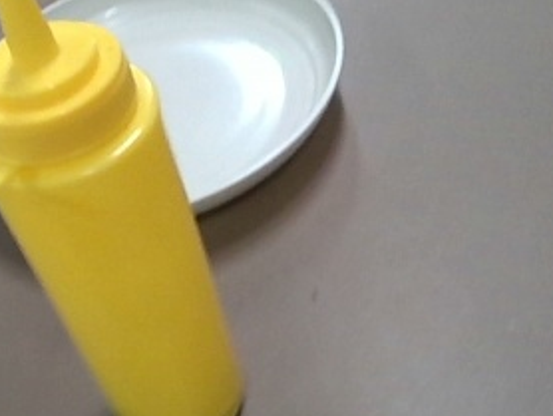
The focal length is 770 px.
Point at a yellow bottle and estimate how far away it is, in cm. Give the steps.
Location: (92, 200)
Edges: (13, 232), (170, 154)
Span in pixels = √((170 - 13)² + (232 - 154)²) = 175 px
True span ≈ 4.2 cm
Distance = focal length · true span / span in pixels = 770 · 4.2 / 175 = 18.5 cm
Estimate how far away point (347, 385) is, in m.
0.270
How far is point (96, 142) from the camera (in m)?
0.170
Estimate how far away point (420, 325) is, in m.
0.279
